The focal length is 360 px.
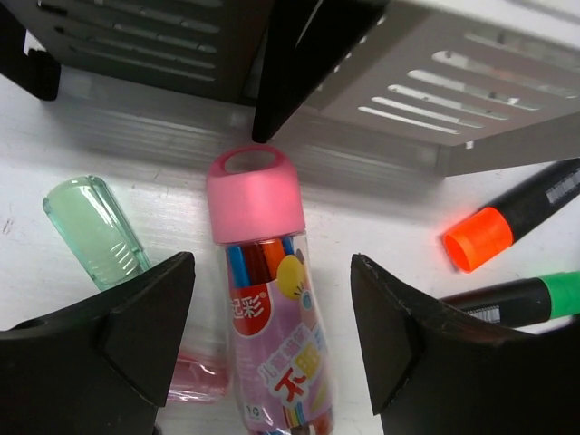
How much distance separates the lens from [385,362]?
0.10 meters

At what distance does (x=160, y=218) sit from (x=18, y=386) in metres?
0.12

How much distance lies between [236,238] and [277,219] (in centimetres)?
1.9

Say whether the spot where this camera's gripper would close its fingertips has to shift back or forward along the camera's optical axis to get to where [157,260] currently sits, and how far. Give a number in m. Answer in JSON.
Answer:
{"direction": "forward", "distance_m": 0.026}

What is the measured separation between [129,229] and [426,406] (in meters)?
0.14

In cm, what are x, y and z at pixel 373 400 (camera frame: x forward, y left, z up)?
(10.9, -2.8, -5.5)

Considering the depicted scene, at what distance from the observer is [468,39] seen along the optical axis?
0.256ft

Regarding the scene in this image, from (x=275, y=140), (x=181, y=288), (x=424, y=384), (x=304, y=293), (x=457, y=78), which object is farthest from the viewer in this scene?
(x=275, y=140)

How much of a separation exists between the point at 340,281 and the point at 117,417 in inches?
5.26

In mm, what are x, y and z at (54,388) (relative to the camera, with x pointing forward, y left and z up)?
(62, 40, -29)

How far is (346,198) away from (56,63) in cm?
15.5

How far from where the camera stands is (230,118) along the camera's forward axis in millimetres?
181

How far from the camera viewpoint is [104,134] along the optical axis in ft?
0.55

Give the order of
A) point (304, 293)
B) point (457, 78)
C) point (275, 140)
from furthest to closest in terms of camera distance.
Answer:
point (275, 140), point (304, 293), point (457, 78)

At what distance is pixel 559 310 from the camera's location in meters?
0.21

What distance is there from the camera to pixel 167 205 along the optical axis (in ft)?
0.58

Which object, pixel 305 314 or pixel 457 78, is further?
pixel 305 314

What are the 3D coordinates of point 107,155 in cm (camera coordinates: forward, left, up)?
(16.9, 8.4, 3.1)

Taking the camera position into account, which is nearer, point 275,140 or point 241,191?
point 241,191

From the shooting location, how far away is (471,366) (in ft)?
0.17

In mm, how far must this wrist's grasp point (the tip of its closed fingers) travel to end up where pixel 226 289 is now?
28

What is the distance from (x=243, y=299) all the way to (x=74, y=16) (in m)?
0.11

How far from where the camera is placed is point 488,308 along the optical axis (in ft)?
0.66

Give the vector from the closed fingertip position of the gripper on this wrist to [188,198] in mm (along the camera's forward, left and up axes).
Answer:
(28, 42, 28)

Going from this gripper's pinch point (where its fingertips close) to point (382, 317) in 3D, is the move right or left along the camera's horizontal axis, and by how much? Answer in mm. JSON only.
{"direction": "right", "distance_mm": 33}

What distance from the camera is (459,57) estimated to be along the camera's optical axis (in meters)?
0.09

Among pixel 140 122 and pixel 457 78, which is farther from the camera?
pixel 140 122
